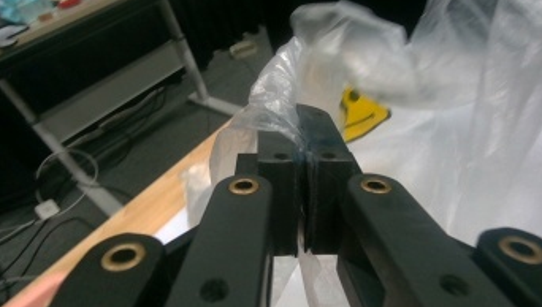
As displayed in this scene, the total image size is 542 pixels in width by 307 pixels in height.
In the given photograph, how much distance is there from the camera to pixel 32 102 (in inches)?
53.47

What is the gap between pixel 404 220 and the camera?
68mm

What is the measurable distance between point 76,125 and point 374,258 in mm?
1705

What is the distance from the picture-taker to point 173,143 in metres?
1.711

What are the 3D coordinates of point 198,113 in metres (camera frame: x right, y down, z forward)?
(-0.390, -0.218, 1.869)

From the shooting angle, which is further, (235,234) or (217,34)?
(217,34)

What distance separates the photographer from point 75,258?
39.7cm

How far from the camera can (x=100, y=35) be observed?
147.8 cm

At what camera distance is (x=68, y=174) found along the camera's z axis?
1.560m

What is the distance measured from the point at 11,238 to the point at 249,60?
60.97 inches

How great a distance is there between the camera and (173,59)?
5.826 feet

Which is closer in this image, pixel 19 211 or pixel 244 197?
pixel 244 197

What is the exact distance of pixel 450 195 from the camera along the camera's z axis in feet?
0.999

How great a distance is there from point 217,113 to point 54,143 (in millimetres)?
754

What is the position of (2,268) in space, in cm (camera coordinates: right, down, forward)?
(-105.5, 45.2, 134.2)

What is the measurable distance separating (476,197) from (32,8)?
1246 millimetres

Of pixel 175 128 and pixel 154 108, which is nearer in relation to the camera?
pixel 175 128
